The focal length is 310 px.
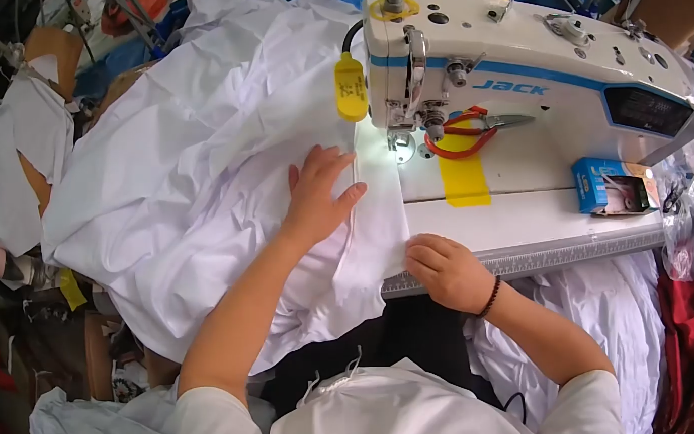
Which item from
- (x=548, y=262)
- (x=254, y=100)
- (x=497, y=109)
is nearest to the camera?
(x=548, y=262)

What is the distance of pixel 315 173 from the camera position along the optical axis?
1.242 feet

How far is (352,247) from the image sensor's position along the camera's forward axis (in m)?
0.386

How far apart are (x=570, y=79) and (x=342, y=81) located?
0.709ft

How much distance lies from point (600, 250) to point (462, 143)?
27.8 centimetres

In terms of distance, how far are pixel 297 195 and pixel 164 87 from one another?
1.439 feet

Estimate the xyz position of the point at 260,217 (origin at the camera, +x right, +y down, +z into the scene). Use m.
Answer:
(-0.118, -0.001, 0.412)

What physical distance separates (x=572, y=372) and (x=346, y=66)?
0.416m

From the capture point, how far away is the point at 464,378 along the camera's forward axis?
50.2 centimetres

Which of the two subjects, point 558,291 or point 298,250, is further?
point 558,291

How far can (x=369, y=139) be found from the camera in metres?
0.426

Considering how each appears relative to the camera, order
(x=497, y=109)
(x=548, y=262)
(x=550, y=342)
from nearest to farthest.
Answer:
(x=550, y=342), (x=548, y=262), (x=497, y=109)

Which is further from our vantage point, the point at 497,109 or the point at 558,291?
the point at 558,291

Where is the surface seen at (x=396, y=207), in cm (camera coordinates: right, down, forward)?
(6.4, -1.3, 39.8)

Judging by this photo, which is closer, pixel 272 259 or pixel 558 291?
pixel 272 259

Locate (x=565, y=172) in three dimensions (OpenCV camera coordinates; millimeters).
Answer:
(337, -77, 391)

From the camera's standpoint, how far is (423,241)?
351mm

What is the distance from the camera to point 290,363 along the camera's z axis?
55.0cm

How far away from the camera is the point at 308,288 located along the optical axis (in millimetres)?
383

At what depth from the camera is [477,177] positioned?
0.402 meters

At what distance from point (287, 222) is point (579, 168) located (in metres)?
0.425

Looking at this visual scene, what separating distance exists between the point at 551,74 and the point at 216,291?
43.5cm

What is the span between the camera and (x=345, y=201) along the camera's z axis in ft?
1.213
